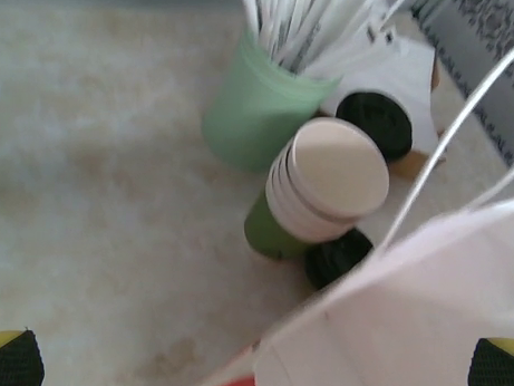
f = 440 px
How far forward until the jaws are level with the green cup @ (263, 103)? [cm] 34.1 cm
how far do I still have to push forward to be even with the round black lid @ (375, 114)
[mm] 376 mm
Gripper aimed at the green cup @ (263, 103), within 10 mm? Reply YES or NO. NO
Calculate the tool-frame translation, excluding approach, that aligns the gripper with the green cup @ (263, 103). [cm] 0.7 cm to the right, then 3.1 cm down
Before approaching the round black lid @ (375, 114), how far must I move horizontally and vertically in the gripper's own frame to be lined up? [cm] 12.3 cm to the right, then 5.0 cm down
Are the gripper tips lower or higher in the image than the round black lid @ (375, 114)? lower
